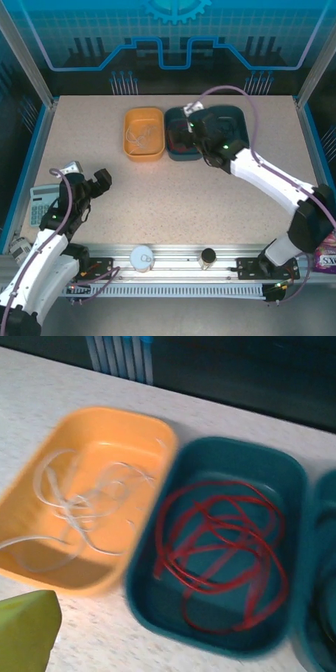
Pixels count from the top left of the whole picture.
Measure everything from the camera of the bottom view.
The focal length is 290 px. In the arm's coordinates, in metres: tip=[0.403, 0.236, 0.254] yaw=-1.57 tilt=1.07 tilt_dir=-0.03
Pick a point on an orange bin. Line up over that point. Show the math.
Orange bin: pixel (4, 539)
Spot straight below the gripper: (189, 667)
Offset right in the picture ~ -0.210 m
Offset up in the picture ~ 0.122 m
Picture right, in the arm's axes = (cos(yaw), sin(yaw)) = (cos(-1.57), sin(-1.57)) = (0.001, -1.000)
Picture up, in the arm's axes = (-sin(yaw), cos(yaw)) = (1.000, 0.001)
Move = offset right * picture right + offset up * picture up = -0.210 * (0.001, -1.000) + 0.122 * (1.000, 0.001) = (0.122, 0.210) m
Goal = tip + move = (0.403, 0.236) + (0.122, 0.210) = (0.525, 0.446) m
Distance to move = sqrt(0.122**2 + 0.210**2) = 0.243 m
Lined up to begin with (within 0.02 m)? 0.243 >= 0.02, so no
